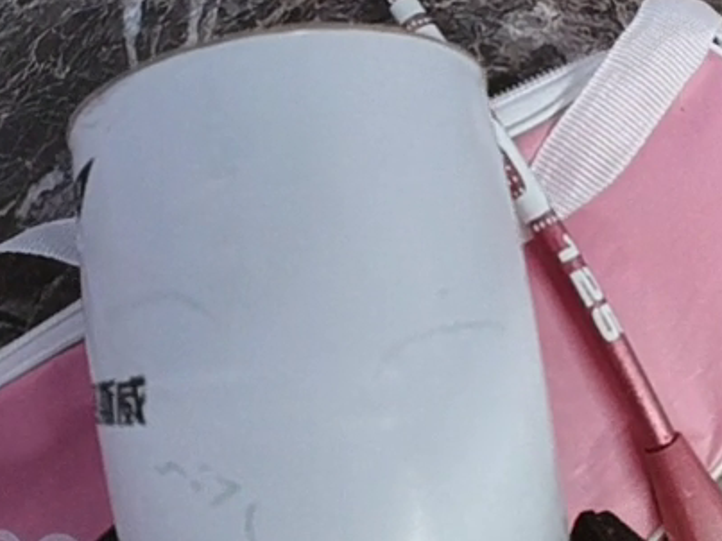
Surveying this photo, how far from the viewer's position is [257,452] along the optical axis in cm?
6.1

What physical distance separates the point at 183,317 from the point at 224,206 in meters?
0.013

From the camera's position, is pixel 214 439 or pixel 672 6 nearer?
pixel 214 439

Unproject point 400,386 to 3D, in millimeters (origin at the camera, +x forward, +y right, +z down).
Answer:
(64, 4, 12)

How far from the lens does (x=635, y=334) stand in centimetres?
12.1

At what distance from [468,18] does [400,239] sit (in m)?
0.102

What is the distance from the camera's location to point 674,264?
12.2cm

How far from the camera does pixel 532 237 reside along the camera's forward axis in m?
0.124

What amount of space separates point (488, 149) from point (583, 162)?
0.181 feet

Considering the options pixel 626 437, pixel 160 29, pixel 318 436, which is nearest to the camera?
pixel 318 436

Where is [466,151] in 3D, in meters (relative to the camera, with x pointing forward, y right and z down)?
(0.075, 0.013, -0.015)

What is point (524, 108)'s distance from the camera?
129 millimetres

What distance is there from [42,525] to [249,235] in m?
0.094

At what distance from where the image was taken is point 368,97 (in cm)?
6.8

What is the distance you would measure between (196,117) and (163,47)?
92 mm

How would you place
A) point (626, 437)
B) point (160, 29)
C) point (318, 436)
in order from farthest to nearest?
point (160, 29) → point (626, 437) → point (318, 436)

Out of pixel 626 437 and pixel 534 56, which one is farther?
pixel 534 56

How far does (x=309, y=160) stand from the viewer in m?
0.065

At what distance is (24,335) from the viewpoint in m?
0.123

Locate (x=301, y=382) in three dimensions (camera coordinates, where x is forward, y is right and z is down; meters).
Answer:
(0.062, -0.006, 0.011)

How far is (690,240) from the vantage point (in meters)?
0.122

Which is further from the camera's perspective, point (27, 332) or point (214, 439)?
point (27, 332)

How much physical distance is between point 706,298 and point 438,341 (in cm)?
8.7
